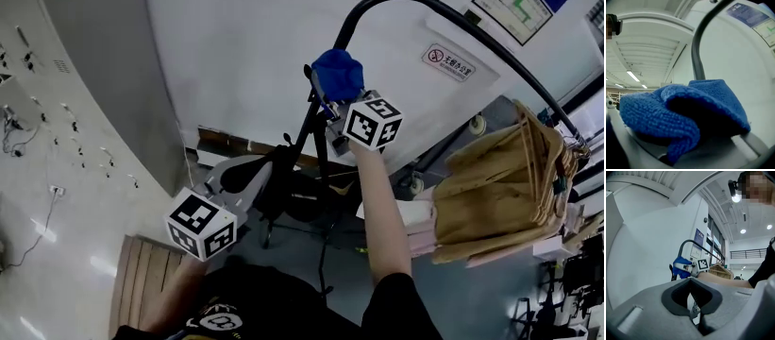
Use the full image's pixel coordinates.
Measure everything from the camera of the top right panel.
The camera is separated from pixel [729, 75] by 0.370 meters.
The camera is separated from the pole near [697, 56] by 0.125 meters.
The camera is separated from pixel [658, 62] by 1.529 meters.
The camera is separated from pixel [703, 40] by 0.572 meters.
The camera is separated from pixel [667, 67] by 1.963 meters.
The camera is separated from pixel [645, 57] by 1.104 meters.
